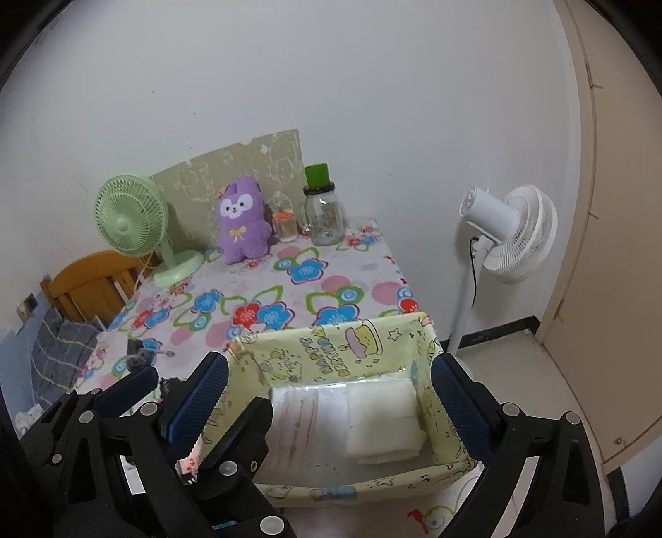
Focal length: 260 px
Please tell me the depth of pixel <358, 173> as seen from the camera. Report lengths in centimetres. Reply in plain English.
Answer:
The depth of pixel <358, 173> is 64.4 cm.
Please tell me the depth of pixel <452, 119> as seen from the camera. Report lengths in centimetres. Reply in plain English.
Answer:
The depth of pixel <452, 119> is 54.6 cm.
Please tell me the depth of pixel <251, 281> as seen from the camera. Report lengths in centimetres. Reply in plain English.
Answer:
The depth of pixel <251, 281> is 52.7 cm.
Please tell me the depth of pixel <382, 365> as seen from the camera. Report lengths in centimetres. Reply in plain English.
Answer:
The depth of pixel <382, 365> is 26.0 cm.
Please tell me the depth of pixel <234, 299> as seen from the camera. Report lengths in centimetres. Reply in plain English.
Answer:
The depth of pixel <234, 299> is 48.0 cm.
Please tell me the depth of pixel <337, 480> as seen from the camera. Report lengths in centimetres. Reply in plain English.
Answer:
The depth of pixel <337, 480> is 19.0 cm.
